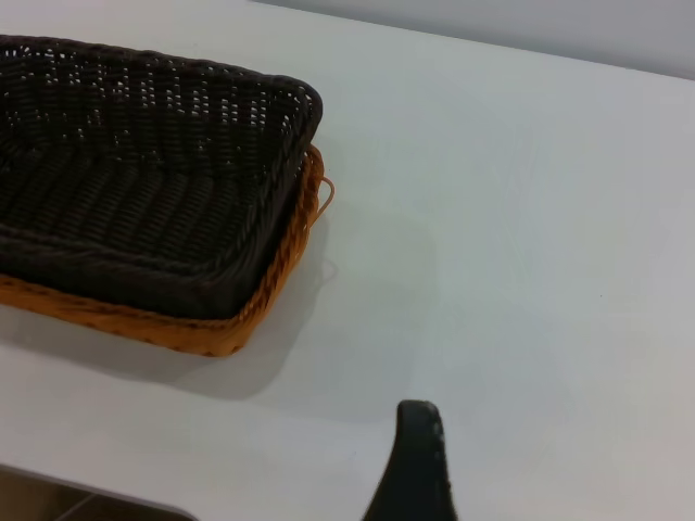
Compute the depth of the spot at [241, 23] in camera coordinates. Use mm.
The depth is 769 mm.

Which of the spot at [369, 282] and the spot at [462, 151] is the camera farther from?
The spot at [462, 151] lies farther out.

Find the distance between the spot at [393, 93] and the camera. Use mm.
704 mm, roughly.

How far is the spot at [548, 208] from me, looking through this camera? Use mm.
Depth: 621 mm.

